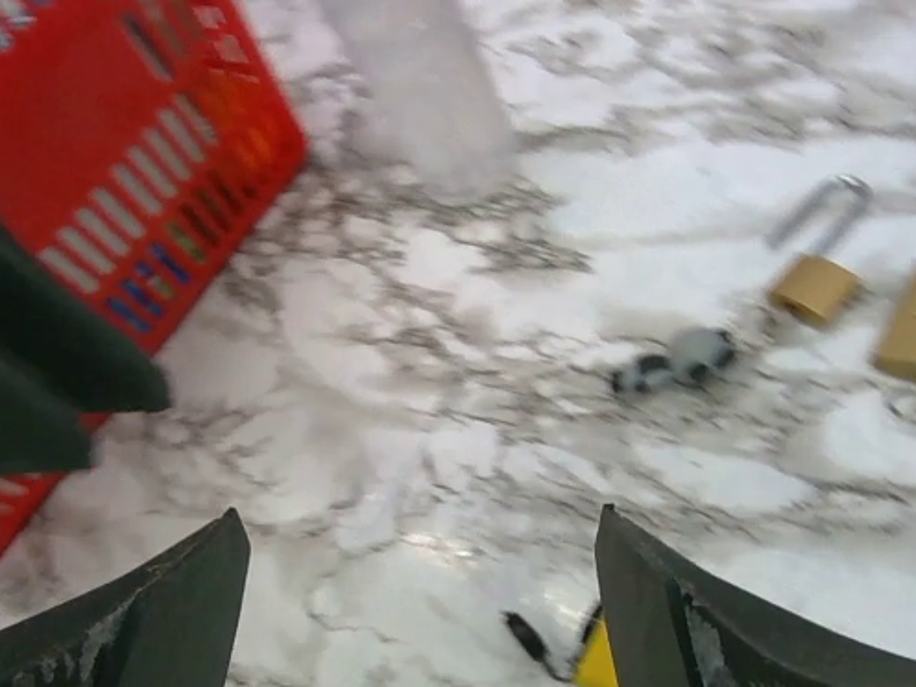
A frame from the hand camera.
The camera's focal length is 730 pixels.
Operator: Would turning the camera to the right make the panda keychain drift toward the edge of the frame?
Robot: no
Operator: To keep clear of the panda keychain, should the operator jog the gripper to the left or right, as seen in the camera image?
Robot: left
